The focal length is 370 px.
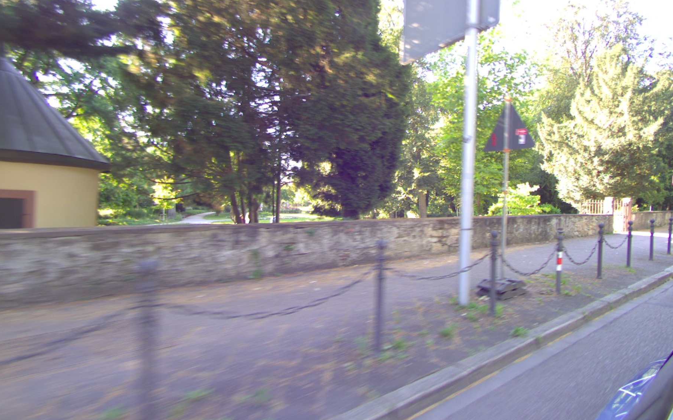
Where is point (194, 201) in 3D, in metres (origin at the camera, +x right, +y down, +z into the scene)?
(-4.83, -0.29, 12.56)

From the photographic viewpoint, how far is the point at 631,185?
20.4 metres

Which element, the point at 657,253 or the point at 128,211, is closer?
the point at 657,253

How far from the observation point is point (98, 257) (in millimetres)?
4818

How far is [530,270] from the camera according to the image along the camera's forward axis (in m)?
7.57

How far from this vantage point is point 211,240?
576 cm

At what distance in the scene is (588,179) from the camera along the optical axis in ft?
67.3

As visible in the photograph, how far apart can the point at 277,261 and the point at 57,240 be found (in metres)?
3.10

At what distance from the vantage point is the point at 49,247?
452 centimetres

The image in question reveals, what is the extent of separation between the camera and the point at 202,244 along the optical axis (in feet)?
18.5

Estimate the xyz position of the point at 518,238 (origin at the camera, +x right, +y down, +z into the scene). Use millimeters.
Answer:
(5773, 868, 11759)

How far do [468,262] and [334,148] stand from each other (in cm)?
452

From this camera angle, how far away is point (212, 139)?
7.27 m

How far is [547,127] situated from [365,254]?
19.6m

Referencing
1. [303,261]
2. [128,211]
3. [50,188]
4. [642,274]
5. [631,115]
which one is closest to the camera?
[303,261]

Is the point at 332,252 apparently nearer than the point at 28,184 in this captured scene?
Yes

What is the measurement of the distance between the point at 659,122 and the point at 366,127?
17.2 meters

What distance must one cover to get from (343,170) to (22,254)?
28.8 feet

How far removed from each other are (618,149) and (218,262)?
21863 mm

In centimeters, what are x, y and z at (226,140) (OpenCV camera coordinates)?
(-214, -131, 716)

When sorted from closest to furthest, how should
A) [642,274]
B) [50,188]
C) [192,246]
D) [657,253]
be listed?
[192,246] < [642,274] < [50,188] < [657,253]

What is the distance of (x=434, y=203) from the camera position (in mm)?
57718
